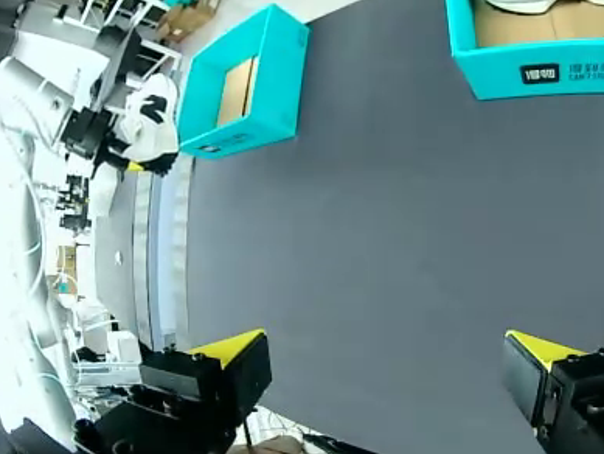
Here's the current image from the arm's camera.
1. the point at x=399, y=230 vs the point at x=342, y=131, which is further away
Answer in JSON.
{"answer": "point at x=342, y=131"}
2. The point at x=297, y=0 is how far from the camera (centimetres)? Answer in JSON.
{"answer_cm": 203.5}
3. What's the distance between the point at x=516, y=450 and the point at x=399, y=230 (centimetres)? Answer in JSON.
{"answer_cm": 43.5}
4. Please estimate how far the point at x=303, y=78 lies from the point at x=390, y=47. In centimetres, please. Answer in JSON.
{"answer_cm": 22.9}
